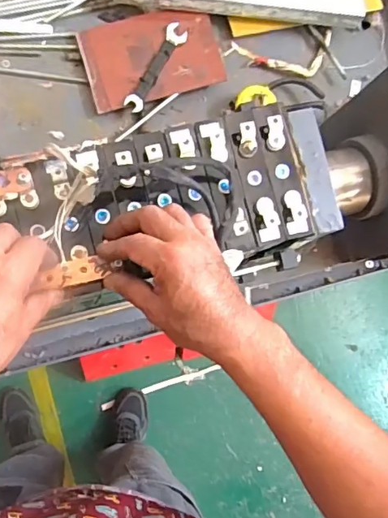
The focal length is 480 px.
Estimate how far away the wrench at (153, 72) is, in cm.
75.7
